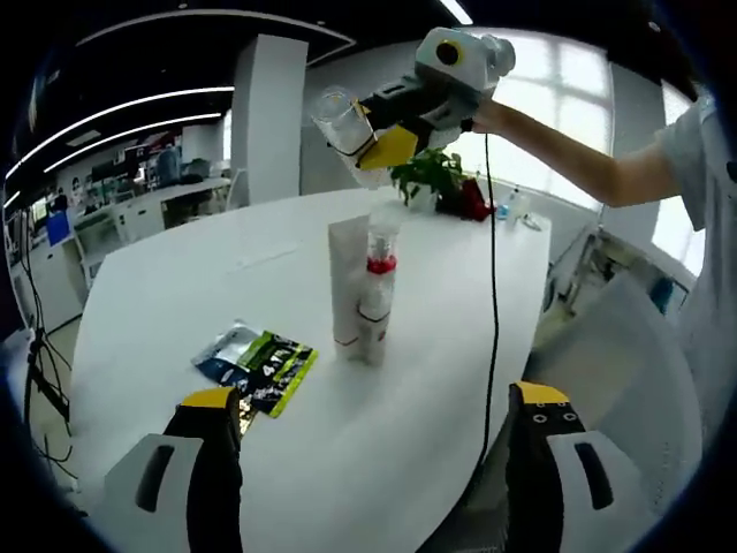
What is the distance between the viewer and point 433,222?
926 millimetres

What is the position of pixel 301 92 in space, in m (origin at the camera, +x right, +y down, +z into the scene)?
(-0.925, -2.347, 2.367)

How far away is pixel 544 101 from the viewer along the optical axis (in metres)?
1.437

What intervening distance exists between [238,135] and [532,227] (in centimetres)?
315.2

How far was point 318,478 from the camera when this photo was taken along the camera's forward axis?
172 mm

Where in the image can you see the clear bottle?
[337, 118]

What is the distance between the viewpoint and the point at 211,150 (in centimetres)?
383.7

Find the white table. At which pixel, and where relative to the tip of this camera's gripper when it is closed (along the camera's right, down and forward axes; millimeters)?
(206,278), offset (-374, -46, 334)

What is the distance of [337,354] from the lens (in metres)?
0.321

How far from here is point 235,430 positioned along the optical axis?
0.247 feet

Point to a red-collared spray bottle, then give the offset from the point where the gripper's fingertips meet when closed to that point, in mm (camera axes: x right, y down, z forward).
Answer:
(375,294), offset (5, -31, 137)

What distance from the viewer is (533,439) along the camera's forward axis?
54 millimetres

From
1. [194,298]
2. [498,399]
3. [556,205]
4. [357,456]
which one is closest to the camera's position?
[357,456]

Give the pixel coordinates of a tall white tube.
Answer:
(342, 282)

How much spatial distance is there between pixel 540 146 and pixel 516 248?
2.073 feet

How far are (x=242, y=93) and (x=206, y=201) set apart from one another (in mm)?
1495

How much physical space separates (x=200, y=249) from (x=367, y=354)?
0.603m

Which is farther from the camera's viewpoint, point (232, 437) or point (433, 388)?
point (433, 388)

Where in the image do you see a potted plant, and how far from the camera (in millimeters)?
(435, 179), 958 millimeters

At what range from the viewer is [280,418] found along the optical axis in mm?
226

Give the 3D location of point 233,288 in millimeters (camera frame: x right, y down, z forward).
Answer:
(-284, 25, 436)

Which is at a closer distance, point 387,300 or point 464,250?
point 387,300
